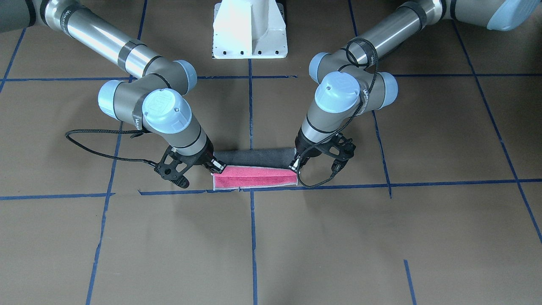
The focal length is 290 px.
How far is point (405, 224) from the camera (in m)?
0.811
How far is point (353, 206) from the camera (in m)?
0.823
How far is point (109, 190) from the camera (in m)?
0.815
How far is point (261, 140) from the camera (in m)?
0.896
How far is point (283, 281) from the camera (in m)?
0.742
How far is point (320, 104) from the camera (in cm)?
56.9
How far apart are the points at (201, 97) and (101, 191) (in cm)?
40.3
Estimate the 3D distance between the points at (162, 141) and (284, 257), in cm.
49.2
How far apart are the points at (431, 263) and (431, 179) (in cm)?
24.0
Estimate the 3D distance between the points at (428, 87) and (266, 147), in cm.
61.1
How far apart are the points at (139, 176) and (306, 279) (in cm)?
54.0
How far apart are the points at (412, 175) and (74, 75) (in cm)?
112.6
